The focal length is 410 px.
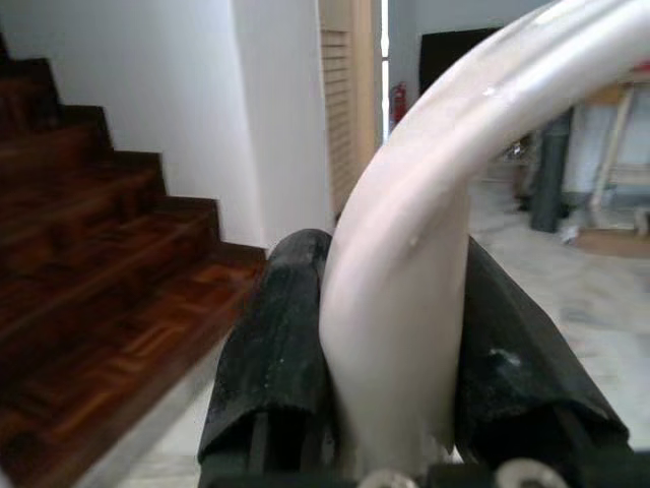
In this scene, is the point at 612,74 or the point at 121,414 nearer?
the point at 612,74

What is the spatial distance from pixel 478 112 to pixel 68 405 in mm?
1077

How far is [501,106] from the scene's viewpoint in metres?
0.064

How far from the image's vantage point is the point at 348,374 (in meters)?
0.058

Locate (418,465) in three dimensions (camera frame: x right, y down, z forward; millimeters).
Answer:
(15, 35, 64)

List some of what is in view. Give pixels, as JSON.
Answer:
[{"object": "curved white dustpan handle", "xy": [405, 296]}]

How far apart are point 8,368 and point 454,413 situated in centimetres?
113.3

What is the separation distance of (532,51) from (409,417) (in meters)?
0.058

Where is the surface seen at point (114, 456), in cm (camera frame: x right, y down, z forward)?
(-45.8, 46.8, 88.8)

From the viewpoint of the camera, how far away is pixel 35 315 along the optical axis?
0.934 meters

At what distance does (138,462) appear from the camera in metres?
0.939

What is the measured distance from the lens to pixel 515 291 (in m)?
0.069

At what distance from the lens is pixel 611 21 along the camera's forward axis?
2.28 inches

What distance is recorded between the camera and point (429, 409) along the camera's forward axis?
2.38 inches

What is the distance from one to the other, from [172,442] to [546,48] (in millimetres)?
1125

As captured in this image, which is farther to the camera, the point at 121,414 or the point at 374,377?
the point at 121,414

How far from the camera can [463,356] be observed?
0.061 metres
